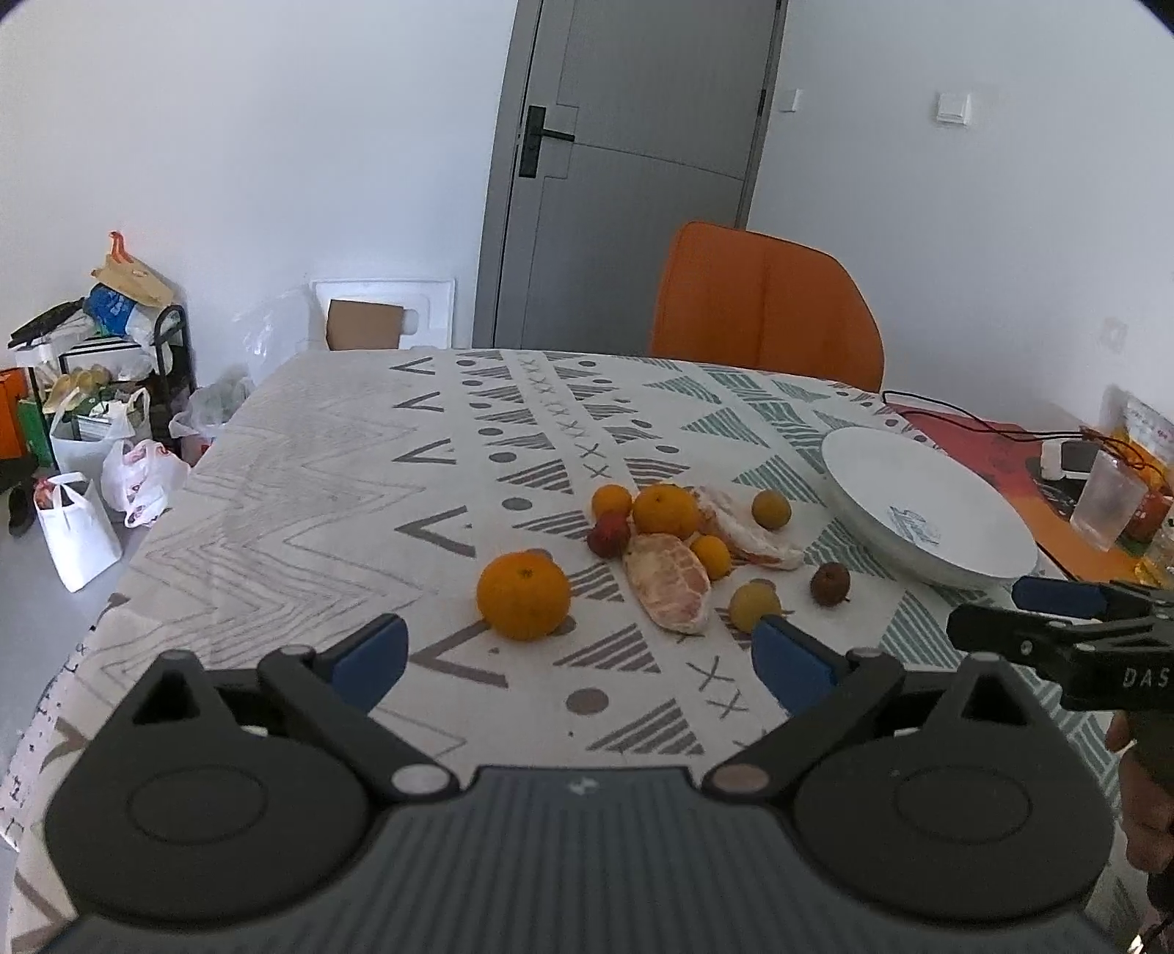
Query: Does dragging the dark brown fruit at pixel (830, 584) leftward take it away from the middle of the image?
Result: No
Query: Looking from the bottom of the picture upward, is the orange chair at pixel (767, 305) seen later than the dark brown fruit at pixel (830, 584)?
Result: Yes
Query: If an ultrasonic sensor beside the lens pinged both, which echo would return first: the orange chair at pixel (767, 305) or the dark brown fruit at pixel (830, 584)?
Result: The dark brown fruit
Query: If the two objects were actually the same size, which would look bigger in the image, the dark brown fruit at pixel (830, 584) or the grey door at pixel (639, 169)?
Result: The dark brown fruit
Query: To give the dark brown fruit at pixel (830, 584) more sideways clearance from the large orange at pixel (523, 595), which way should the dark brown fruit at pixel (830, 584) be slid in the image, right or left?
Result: Right
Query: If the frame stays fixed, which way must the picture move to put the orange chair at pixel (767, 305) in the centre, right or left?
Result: Left
